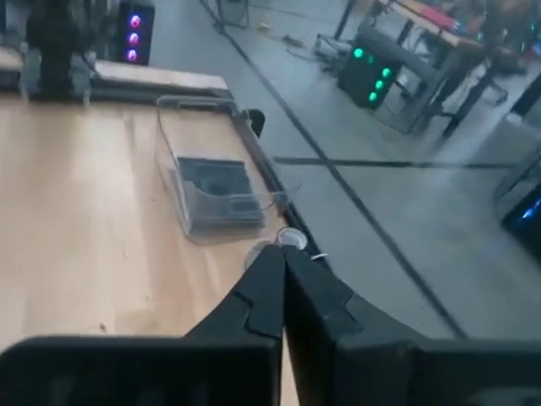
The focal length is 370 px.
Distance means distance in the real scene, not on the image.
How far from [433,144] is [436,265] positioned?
1.740 metres

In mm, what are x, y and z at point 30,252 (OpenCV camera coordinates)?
(-298, 61, 426)

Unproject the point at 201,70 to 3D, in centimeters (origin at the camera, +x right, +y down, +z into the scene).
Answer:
(-60.9, -115.2, 310.4)

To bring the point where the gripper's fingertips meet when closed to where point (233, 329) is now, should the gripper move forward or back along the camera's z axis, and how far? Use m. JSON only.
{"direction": "back", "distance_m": 0.052}

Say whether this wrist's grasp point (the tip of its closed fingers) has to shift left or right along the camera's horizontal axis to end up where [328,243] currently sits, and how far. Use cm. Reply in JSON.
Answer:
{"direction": "right", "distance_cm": 31.0}

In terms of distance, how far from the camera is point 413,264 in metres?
2.157

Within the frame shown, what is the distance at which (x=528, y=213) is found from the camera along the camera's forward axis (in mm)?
2778

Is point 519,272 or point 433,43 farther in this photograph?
point 433,43

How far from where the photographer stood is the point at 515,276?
2.431 m

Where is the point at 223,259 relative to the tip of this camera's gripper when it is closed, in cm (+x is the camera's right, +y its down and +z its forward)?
(-7.1, 6.5, 41.5)

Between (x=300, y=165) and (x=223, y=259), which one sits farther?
(x=300, y=165)

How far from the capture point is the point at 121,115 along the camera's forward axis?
70.1 centimetres

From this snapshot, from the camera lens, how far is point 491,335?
1.955 meters

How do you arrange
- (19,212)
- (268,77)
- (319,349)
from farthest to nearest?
(268,77), (19,212), (319,349)

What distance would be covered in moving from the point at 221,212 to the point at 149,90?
0.406 m

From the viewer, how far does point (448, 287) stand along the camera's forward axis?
2.117 meters

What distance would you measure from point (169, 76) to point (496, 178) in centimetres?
350.2

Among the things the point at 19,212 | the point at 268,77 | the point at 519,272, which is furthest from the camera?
the point at 268,77

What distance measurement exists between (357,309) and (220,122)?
781mm

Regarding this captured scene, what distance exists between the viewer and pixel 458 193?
3.023m

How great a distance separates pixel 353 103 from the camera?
3.728 m

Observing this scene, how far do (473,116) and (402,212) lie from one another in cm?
294.0

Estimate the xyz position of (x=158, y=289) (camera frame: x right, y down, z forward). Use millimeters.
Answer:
(-144, 110, 453)

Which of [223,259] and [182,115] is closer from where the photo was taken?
[223,259]

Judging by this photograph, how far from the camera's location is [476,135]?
4.216m

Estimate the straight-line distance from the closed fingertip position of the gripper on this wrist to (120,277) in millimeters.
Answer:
393

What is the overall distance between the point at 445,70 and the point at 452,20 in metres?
0.446
